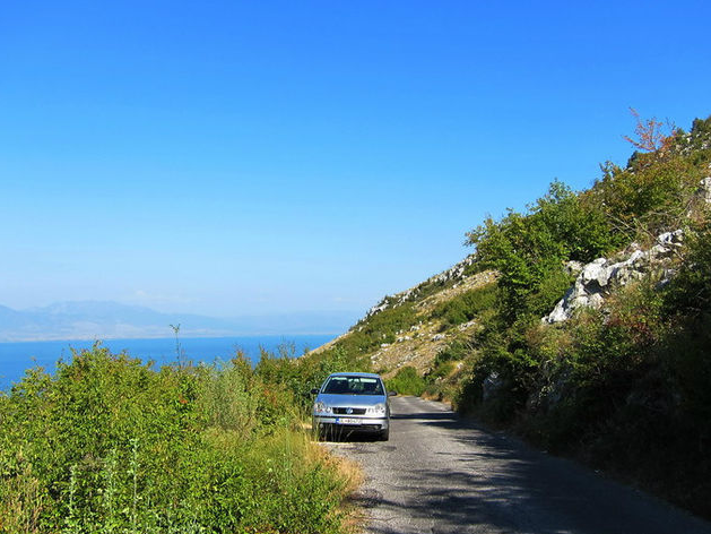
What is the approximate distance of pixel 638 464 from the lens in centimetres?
989

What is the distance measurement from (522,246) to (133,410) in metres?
18.8

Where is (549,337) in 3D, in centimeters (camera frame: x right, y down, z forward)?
(486, 177, 1613)

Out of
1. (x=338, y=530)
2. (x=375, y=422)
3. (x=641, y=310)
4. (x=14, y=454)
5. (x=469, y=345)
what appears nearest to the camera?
(x=14, y=454)

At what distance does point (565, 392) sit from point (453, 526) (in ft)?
24.7

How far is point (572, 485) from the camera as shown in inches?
374

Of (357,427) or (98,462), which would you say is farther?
(357,427)

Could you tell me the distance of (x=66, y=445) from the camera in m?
6.07

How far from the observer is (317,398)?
1637cm

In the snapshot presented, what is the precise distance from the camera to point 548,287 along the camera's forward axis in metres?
20.1

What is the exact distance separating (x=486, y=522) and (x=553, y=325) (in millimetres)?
10177

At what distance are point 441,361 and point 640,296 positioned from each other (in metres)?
33.0

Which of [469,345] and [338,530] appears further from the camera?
[469,345]

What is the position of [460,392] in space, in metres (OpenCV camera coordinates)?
(4.41, 5.24, 27.04)

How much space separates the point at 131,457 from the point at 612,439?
8466 mm

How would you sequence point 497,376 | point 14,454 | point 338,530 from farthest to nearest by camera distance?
1. point 497,376
2. point 338,530
3. point 14,454

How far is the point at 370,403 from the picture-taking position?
1580 centimetres

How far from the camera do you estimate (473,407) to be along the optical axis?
2401 centimetres

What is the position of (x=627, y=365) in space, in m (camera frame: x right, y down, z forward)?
(4.96, 1.80, 11.73)

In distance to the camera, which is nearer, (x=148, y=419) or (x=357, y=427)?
(x=148, y=419)

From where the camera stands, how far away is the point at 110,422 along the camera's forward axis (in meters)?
6.25

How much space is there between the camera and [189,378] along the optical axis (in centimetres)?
1105

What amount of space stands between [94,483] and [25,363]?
15.0 feet
